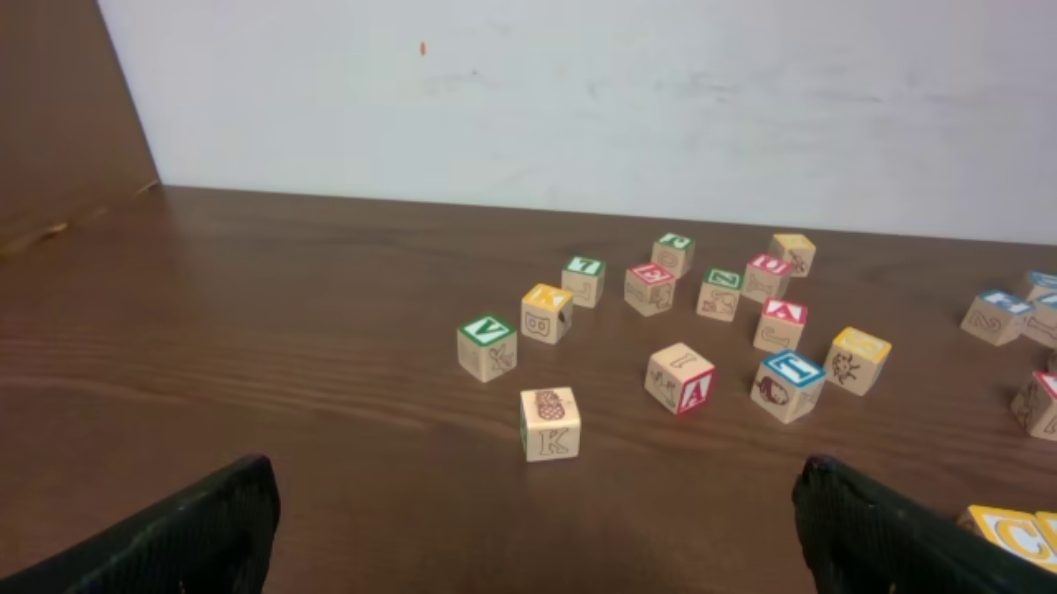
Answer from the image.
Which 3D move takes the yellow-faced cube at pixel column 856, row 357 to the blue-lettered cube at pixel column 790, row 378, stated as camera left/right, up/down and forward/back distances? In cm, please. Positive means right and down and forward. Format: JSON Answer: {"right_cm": -5.6, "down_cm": 1.0, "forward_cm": -2.5}
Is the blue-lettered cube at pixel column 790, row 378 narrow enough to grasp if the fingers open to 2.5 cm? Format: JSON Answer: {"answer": false}
